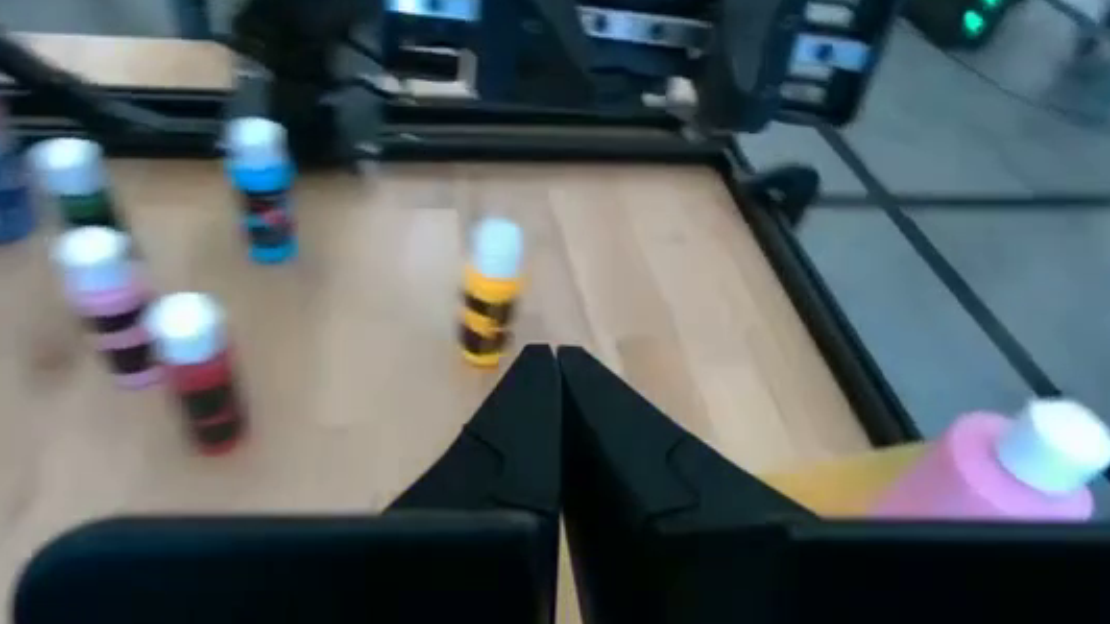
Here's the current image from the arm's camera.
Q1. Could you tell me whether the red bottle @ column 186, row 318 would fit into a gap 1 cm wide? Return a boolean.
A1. False

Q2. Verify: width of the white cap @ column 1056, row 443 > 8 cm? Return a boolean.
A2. False

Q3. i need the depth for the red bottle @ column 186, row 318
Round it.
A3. Approx. 31 cm

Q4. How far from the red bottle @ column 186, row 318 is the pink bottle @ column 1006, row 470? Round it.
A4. Approx. 34 cm

